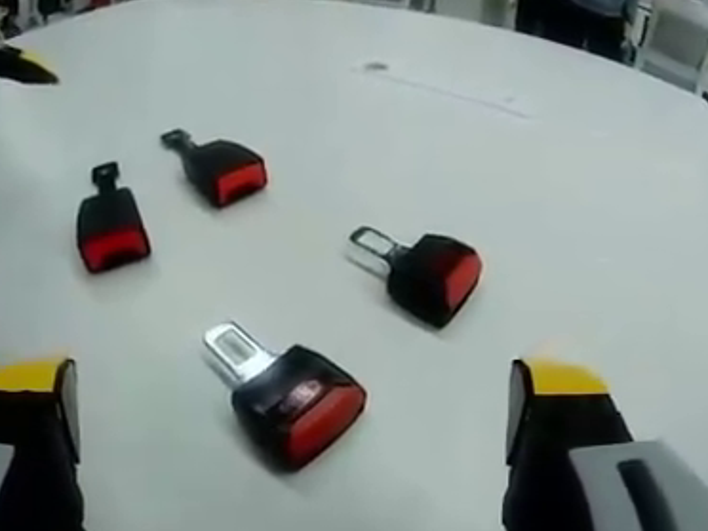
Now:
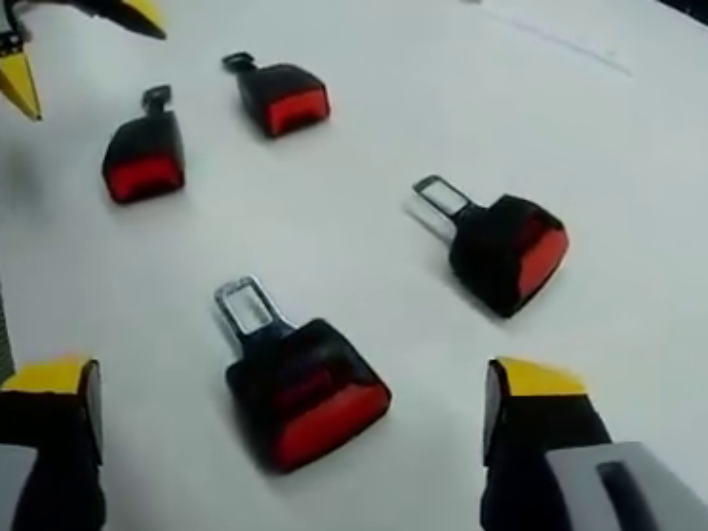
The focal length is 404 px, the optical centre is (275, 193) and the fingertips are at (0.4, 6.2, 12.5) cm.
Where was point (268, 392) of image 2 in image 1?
[271, 407]
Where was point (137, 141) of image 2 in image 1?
[102, 216]
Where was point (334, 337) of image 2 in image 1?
[312, 356]
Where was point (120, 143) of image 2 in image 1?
[87, 219]
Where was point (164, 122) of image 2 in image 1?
[123, 198]
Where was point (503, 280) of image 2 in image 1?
[434, 300]
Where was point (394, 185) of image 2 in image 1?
[332, 238]
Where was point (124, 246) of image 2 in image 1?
[106, 310]
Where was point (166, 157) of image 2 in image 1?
[132, 229]
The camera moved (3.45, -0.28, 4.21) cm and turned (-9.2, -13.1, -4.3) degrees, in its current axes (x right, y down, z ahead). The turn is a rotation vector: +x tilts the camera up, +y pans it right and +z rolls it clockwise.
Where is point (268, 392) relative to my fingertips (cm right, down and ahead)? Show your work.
Same point in image 1: (271, 407)
Lens distortion: noticeable, but triangulation still works here
With the camera's turn undone = (271, 407) rotated by (9.2, 13.1, 4.3) degrees = (349, 335)
Shift in x = 349 - 268 = 81 px
Pixels from centre = 349 - 275 = 74 px
Depth = (focal length * move right - pixels from centre * move ahead) / shift = (404 * 3.45 - 74 * 4.21) / 81 = (1393.8 - 311.54) / 81 = 1082.26 / 81 = 13.4 cm
Right of the camera ≈ -0.3 cm
Down from the camera ≈ 7.3 cm
Offset = (right, down, depth) - fingertips = (-0.3, 7.3, 13.4) - (0.4, 6.2, 12.5) = (-0.7, 1.1, 0.9) cm
Between the fingers? maybe
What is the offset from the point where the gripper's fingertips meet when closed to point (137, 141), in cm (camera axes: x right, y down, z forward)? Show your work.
Same point in image 1: (102, 216)
Lens distortion: too large to triangulate
Depth by eye ≈ 26.4 cm
Right of the camera ≈ -9.5 cm
Down from the camera ≈ -3.6 cm
Offset = (right, down, depth) - fingertips = (-9.5, -3.6, 26.4) - (0.4, 6.2, 12.5) = (-9.9, -9.8, 13.9) cm
Between the fingers? no
